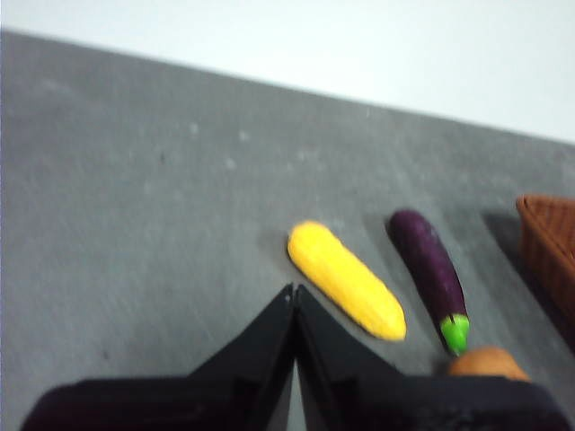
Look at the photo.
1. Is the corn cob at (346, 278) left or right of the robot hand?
Looks like right.
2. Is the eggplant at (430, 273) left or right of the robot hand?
Looks like right.
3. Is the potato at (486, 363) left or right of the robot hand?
Looks like right.
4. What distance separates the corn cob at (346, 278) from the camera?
Close to 35.1 centimeters.
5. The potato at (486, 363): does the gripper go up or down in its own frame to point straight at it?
To aim directly at the potato at (486, 363), the end effector must shift, in its own frame, down.
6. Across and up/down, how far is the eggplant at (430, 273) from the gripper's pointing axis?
The alignment correction needed for the eggplant at (430, 273) in the tool frame is 13.3 centimeters to the right and 12.0 centimeters down.
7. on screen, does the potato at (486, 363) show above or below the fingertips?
The potato at (486, 363) appears below the fingertips in the photo.
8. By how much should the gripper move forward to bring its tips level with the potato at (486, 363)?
12.8 centimeters along the approach axis.
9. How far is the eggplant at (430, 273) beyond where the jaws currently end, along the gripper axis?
Still 23.8 centimeters.
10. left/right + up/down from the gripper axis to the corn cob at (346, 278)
Move the gripper 4.5 centimeters to the right and 10.2 centimeters down.
